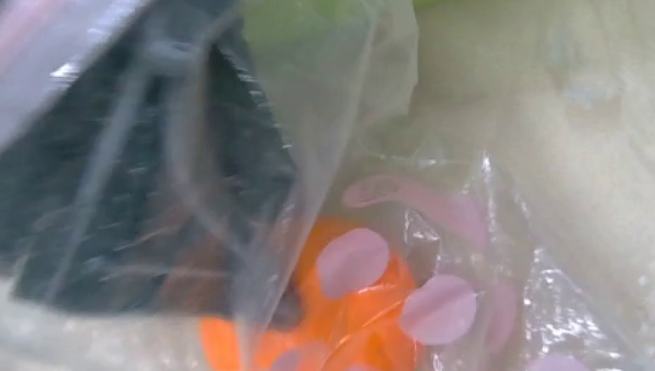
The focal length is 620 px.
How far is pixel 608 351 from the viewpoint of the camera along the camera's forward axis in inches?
8.79

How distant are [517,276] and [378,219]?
64 millimetres

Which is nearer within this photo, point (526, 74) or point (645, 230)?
point (645, 230)

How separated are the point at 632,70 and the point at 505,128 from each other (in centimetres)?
5.5

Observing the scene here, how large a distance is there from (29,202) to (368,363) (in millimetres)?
144

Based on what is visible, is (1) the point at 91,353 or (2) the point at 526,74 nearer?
(2) the point at 526,74

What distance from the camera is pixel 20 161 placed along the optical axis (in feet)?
0.47

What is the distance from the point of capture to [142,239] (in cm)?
16.7

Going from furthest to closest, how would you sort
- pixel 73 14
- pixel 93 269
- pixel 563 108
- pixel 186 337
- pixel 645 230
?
pixel 186 337, pixel 563 108, pixel 645 230, pixel 93 269, pixel 73 14

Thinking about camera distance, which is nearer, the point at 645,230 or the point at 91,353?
the point at 645,230

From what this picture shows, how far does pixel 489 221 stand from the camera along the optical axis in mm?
250

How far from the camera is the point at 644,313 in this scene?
22.1 cm

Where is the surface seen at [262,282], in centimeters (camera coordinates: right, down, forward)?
(-2.1, 3.2, 20.2)

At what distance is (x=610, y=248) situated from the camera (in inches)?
9.07

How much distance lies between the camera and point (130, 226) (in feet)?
0.53

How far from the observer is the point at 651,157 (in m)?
0.23

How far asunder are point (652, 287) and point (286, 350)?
0.484ft

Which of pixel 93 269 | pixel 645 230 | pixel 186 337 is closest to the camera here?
pixel 93 269

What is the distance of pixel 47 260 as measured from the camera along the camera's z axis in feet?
0.53

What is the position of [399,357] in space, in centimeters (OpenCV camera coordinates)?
(3.0, 7.0, 24.5)

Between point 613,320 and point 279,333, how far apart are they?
0.438 feet

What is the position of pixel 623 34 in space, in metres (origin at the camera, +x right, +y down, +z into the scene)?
(0.120, -0.061, 0.244)

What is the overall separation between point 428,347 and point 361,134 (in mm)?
97
